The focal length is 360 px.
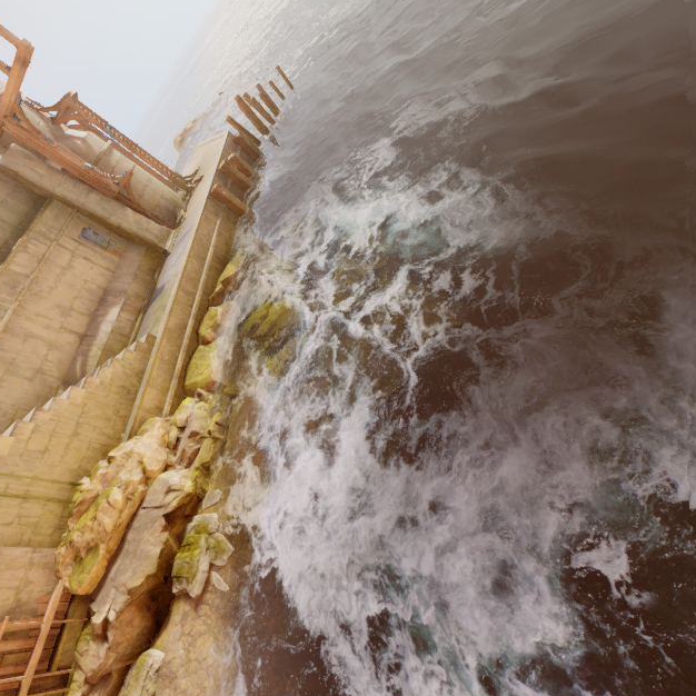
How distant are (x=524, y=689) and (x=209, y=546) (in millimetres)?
5777

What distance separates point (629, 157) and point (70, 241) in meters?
15.3

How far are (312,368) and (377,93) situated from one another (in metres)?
11.3

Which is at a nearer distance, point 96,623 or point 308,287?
point 96,623

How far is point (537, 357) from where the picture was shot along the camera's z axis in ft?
17.2

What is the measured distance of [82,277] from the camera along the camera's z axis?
11911 mm

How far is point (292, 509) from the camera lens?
6.65 m

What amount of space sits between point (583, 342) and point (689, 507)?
7.17 ft

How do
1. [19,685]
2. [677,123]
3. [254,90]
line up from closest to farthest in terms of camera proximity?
[677,123] < [19,685] < [254,90]

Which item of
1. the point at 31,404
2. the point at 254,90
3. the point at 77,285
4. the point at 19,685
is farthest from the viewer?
the point at 254,90

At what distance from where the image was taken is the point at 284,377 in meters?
8.13

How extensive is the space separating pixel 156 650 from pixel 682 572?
821 centimetres

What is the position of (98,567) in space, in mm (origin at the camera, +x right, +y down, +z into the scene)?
(-4984, 4388, 7048)

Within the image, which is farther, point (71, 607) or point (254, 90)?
point (254, 90)

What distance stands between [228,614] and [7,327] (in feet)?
32.0

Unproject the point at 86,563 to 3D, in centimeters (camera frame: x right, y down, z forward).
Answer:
(-521, 429, 703)

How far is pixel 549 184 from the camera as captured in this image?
256 inches

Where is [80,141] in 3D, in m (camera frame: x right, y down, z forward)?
(-9.98, -7.69, 13.33)

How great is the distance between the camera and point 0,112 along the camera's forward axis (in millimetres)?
11086

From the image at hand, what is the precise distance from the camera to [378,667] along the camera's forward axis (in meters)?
4.73

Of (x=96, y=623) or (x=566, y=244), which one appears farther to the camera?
(x=96, y=623)

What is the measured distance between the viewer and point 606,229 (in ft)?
17.8

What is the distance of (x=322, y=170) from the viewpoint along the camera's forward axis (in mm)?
13610
